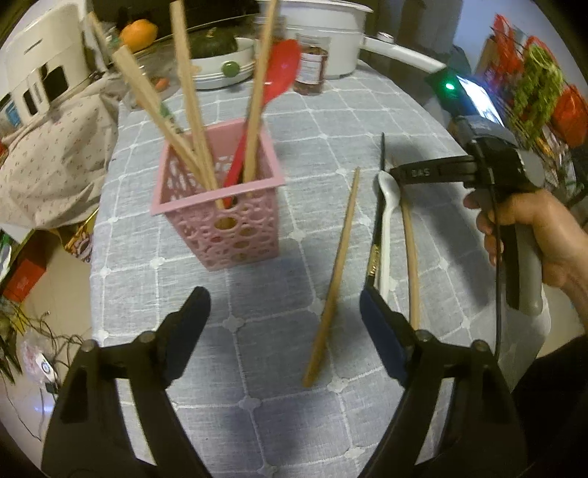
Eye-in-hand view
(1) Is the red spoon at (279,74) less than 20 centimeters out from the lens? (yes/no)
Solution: Yes.
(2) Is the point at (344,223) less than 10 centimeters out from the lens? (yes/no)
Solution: No.
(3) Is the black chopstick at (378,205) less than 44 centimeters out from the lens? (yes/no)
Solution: Yes.
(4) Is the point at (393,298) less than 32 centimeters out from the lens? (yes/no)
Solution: Yes.
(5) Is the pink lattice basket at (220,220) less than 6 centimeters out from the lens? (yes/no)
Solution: No.
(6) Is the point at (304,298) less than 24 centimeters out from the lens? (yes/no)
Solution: Yes.
